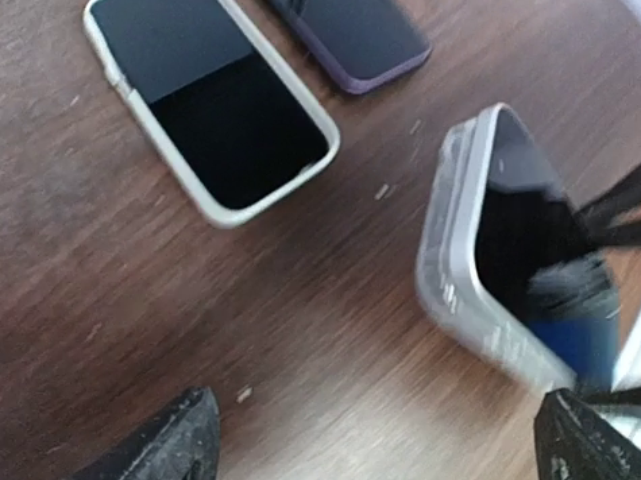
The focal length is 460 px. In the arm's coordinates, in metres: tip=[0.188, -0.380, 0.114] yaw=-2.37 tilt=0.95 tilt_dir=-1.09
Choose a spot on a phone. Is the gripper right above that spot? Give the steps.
Phone: at (332, 4)
Going straight down, the gripper lands at: (289, 406)
Error right in the picture ≈ 0.003 m
Error up in the picture ≈ 0.219 m
Picture right, in the arm's axes = (cos(yaw), sin(yaw)) = (cos(-2.37), sin(-2.37)) = (-0.717, -0.697)
Picture up, in the arm's axes = (-sin(yaw), cos(yaw)) = (0.697, -0.717)
Move = error right × picture right + error up × picture up = 0.003 × (-0.717, -0.697) + 0.219 × (0.697, -0.717) = (0.150, -0.159) m
Goal = tip + move = (0.188, -0.380) + (0.150, -0.159) = (0.338, -0.539) m
Length of the move = √(0.150² + (-0.159)²) = 0.219 m
Lined up (within 0.02 m)? 0.219 ≥ 0.02, so no
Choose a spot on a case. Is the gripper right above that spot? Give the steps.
Case: at (221, 216)
Going straight down, the gripper lands at: (289, 406)
Error right in the picture ≈ -0.037 m
Error up in the picture ≈ 0.078 m
Picture right, in the arm's axes = (cos(yaw), sin(yaw)) = (cos(-2.37), sin(-2.37)) = (-0.717, -0.697)
Picture up, in the arm's axes = (-sin(yaw), cos(yaw)) = (0.697, -0.717)
Move = error right × picture right + error up × picture up = -0.037 × (-0.717, -0.697) + 0.078 × (0.697, -0.717) = (0.081, -0.030) m
Goal = tip + move = (0.188, -0.380) + (0.081, -0.030) = (0.269, -0.410) m
Length of the move = √(0.081² + (-0.030)²) = 0.086 m
Lined up (within 0.02 m)? 0.086 ≥ 0.02, so no
